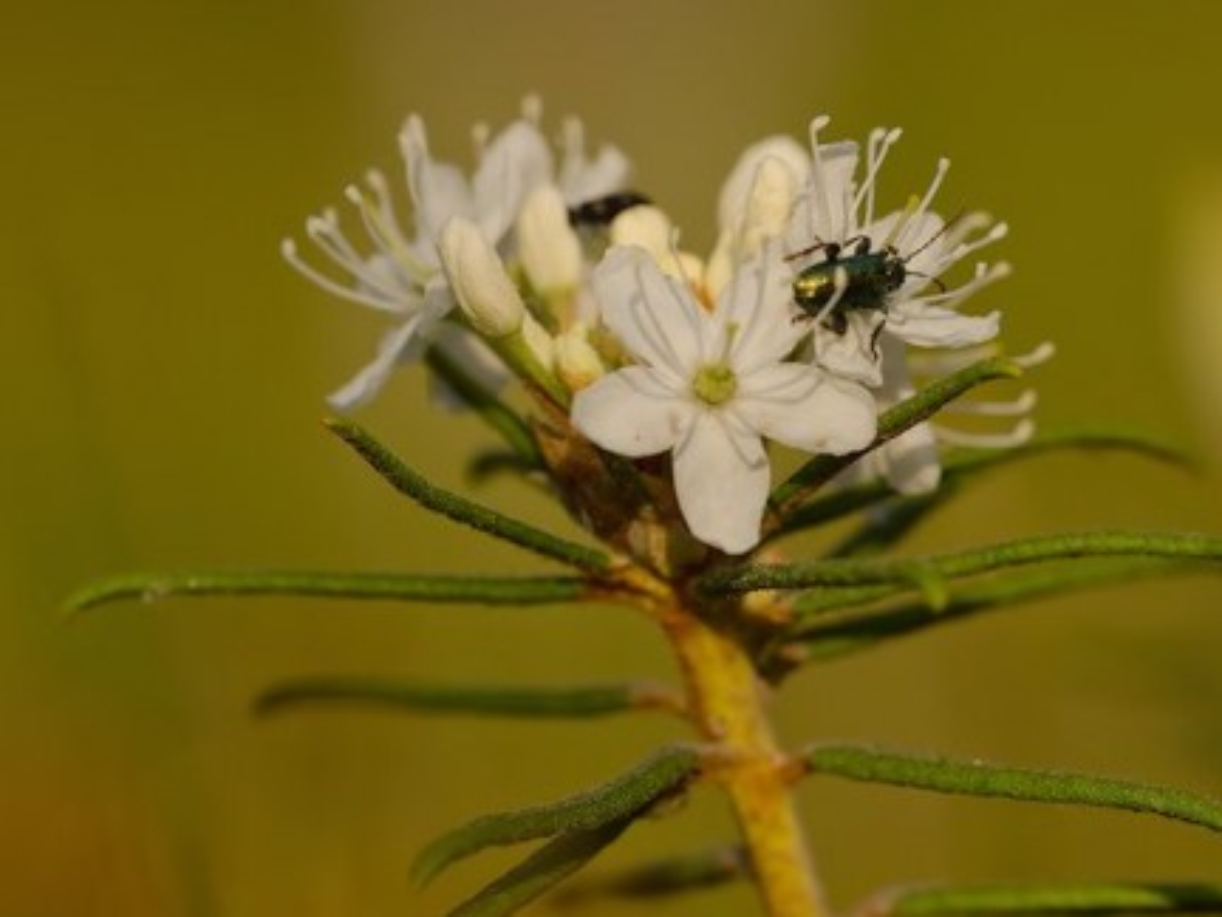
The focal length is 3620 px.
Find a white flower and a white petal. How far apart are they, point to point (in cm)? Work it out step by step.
White flower: pixel (714, 389), depth ≈ 13.9 cm
White petal: pixel (722, 482), depth ≈ 13.6 cm
Gap in the image plane ≈ 0.4 cm
Depth gap = 13.9 − 13.6 = 0.3 cm
Distance = √(gap in the image plane² + depth gap²) = √(0.4² + 0.3²) = 0.5 cm
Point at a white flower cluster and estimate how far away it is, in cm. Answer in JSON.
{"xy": [674, 309], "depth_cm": 14.3}
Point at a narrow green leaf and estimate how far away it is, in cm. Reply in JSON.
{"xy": [985, 564], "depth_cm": 13.8}
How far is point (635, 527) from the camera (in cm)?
14.4
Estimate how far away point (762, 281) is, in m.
0.15
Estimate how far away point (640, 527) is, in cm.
14.4
